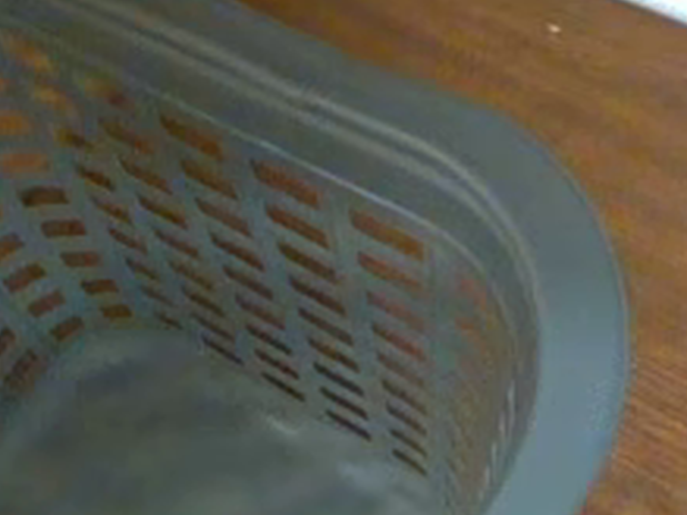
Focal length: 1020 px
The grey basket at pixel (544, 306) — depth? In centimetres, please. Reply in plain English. Somewhere near 21.2 cm.
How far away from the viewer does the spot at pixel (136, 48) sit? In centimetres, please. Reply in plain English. 28.7 cm or so.
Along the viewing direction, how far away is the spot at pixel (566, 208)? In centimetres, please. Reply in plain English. It's 22.1 cm away.
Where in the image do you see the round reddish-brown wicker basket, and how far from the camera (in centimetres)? I don't see any round reddish-brown wicker basket in this image.
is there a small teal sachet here No.
